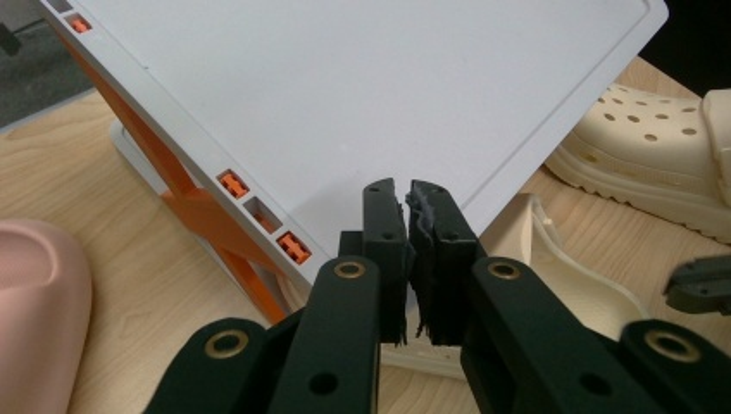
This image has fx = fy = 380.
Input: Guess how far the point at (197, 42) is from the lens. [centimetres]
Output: Around 13.3 centimetres.
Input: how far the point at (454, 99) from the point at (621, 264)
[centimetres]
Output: Around 27.7 centimetres.
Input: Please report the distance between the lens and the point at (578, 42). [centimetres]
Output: Around 17.1 centimetres.
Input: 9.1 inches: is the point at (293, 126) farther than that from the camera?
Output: No.
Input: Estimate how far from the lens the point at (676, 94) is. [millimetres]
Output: Around 450 millimetres.
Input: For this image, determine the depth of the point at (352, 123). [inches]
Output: Around 5.1 inches.
